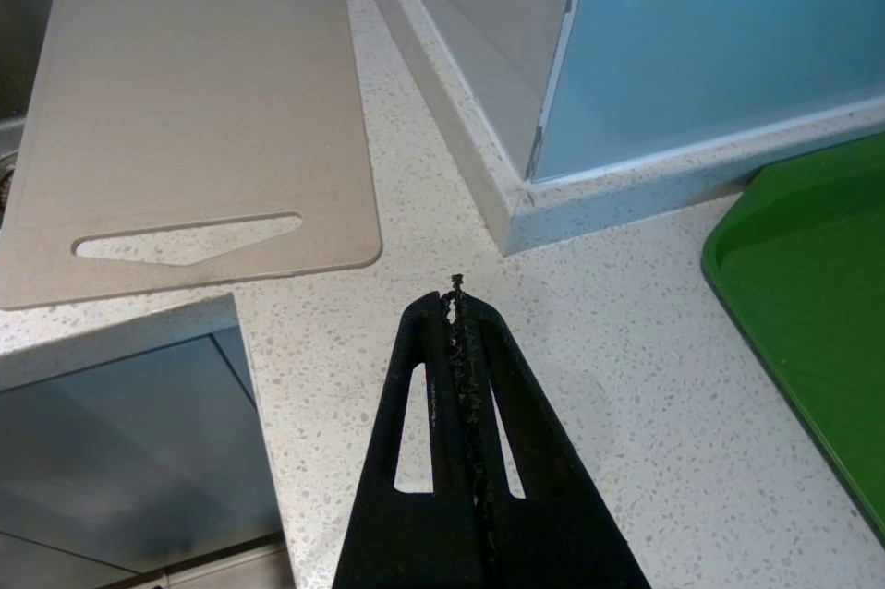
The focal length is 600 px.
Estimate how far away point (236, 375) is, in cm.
44.4
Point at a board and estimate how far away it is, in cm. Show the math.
Position in the image: (188, 138)
Edges: (19, 157), (362, 115)
Size in the image = √((362 - 19)² + (157 - 115)²) = 346 px
True size ≈ 23.7 cm
Distance = focal length × true size / size in the image = 600 × 23.7 / 346 = 41.1 cm
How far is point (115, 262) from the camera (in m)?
0.363
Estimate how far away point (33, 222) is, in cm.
37.9
